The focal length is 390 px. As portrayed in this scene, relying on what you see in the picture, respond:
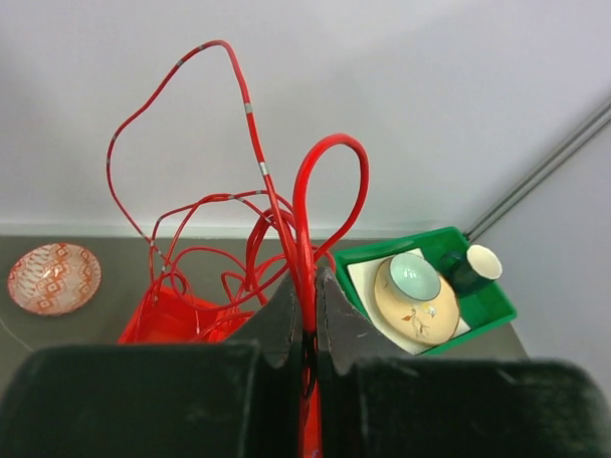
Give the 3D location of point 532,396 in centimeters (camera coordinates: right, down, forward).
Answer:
(1.8, 1.3, 3.1)

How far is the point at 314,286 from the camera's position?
0.393 ft

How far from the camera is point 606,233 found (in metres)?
0.759

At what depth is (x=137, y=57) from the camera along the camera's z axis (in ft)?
1.603

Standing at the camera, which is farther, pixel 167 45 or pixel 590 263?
pixel 590 263

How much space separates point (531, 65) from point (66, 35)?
2.221ft

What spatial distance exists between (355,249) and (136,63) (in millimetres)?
507

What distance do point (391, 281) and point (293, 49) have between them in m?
0.457

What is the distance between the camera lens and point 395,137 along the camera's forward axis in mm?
705

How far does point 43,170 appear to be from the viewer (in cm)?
59.5

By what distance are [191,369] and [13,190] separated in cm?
73.6

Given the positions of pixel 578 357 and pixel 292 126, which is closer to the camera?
pixel 292 126

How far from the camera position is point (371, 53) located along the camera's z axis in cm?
55.7

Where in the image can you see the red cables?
[301, 185]

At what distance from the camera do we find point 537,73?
2.145 feet

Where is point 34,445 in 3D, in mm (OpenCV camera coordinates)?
(-21, 16, 30)

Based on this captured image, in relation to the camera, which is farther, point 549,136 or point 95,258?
point 549,136

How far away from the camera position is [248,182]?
71.8 cm
